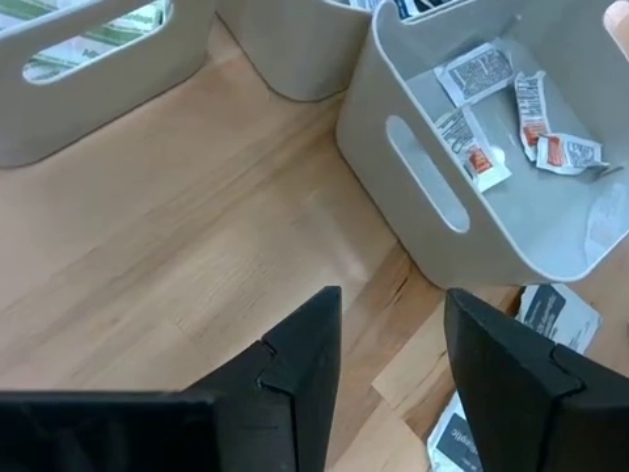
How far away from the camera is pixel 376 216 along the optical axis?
236mm

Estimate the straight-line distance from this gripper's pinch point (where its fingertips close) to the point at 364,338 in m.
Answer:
0.112

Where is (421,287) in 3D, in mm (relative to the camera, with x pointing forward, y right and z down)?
(231, 59, 29)

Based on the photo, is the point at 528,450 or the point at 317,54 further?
the point at 317,54

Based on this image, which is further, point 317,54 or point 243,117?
point 243,117

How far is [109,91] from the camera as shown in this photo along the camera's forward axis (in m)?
0.189

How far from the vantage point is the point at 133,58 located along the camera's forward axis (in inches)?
7.08

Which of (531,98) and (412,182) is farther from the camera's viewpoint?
(531,98)

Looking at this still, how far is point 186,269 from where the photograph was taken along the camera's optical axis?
8.01 inches

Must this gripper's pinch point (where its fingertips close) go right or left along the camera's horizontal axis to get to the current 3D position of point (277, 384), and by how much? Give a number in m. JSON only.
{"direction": "left", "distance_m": 0.026}

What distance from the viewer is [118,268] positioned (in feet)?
0.644

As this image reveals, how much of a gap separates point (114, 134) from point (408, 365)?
18.5 centimetres

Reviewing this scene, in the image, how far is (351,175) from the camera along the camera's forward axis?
0.785 ft

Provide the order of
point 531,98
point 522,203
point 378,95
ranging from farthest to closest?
point 531,98 → point 522,203 → point 378,95

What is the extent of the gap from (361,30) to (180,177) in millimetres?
109

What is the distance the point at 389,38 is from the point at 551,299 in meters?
0.178

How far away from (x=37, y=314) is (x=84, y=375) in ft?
0.105

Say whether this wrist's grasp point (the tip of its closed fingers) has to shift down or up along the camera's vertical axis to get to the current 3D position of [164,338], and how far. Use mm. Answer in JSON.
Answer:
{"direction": "down", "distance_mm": 25}

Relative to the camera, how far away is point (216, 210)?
21.5cm

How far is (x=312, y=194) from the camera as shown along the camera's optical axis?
9.06 inches

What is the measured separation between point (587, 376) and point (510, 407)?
0.014 m

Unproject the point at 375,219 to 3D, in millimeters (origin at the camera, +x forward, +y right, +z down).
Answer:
(236, 34, -9)

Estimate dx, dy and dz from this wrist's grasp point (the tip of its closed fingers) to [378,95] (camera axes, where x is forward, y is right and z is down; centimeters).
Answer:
(7.4, 0.7, -8.1)

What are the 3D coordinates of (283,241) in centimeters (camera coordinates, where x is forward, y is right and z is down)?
(21.9, -1.5, 0.3)

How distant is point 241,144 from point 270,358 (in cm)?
17.5

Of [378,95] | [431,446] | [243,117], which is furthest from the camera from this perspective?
[243,117]

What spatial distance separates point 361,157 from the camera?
22.3 centimetres
